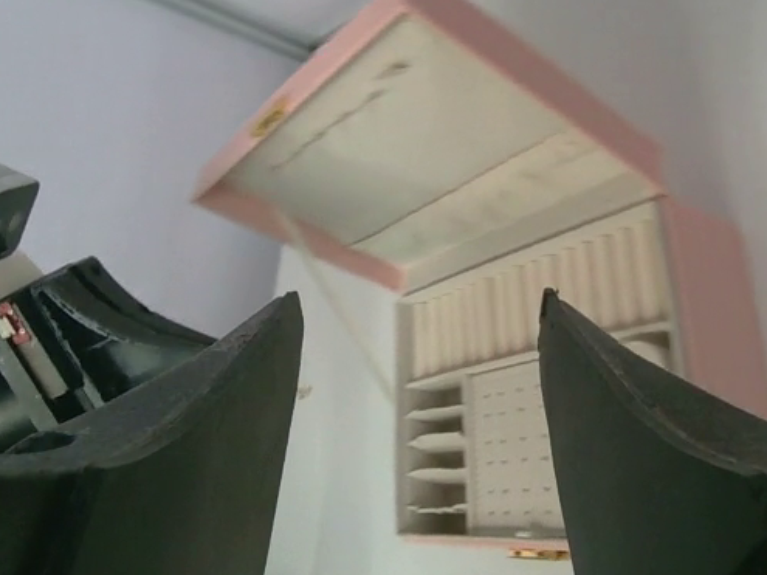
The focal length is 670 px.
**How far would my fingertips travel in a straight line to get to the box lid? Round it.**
24 cm

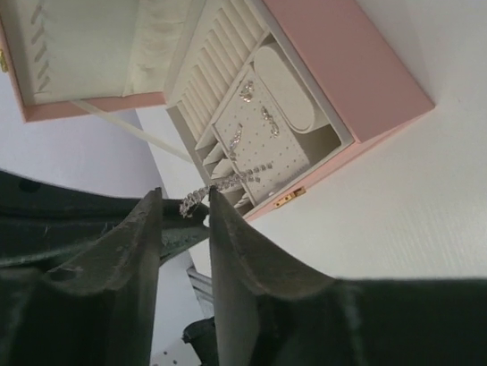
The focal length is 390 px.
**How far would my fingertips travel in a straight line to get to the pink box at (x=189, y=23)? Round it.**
24 cm

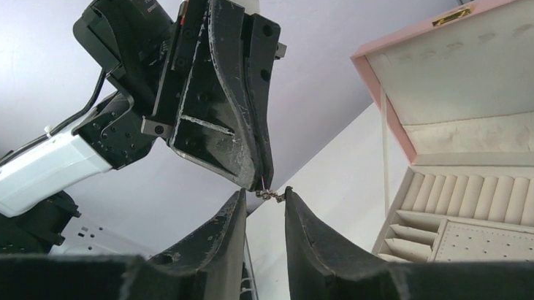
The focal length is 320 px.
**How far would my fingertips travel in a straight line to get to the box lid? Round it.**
28 cm

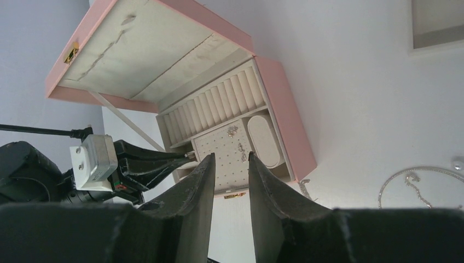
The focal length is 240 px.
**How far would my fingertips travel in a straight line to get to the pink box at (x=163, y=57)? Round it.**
21 cm

